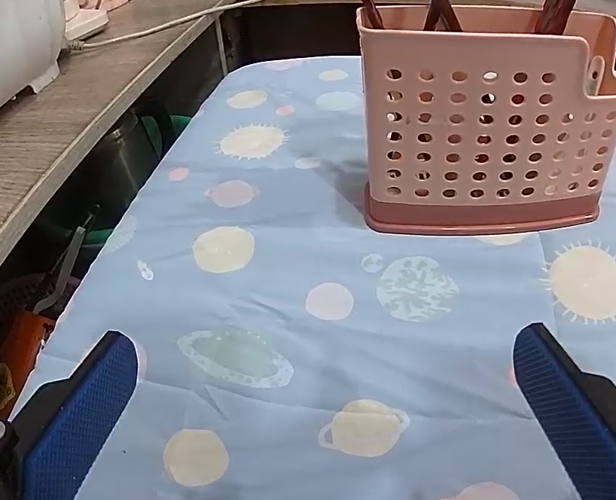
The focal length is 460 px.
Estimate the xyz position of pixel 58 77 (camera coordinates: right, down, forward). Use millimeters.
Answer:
(-288, -187, 446)

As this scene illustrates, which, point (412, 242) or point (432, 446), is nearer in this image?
point (432, 446)

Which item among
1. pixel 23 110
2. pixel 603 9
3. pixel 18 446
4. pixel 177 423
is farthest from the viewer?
pixel 603 9

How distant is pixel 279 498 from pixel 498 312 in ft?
0.55

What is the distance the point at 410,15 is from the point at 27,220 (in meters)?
0.30

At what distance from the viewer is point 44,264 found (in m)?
0.59

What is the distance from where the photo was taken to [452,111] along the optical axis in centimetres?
25.6

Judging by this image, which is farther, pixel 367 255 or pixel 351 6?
pixel 351 6

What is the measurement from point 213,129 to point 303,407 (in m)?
0.31

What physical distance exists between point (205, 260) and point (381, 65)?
0.582 feet

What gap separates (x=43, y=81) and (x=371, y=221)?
15.33 inches

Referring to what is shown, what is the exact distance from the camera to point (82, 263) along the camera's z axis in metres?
0.59

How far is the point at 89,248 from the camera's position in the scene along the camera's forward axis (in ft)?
1.93

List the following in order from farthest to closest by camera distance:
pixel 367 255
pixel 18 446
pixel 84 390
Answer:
pixel 367 255 → pixel 84 390 → pixel 18 446

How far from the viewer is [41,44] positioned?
1.272 ft

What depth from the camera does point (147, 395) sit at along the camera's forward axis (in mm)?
249

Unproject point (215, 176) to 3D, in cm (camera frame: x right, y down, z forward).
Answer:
(-8.0, -6.3, 39.3)

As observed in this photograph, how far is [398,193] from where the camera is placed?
308mm

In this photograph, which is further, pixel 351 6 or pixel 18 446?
pixel 351 6

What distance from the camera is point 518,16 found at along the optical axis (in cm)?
26.1

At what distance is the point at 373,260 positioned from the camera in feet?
1.01

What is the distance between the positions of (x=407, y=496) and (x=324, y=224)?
20.1 centimetres

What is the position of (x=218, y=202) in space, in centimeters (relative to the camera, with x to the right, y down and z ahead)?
(-7.3, -3.7, 36.8)
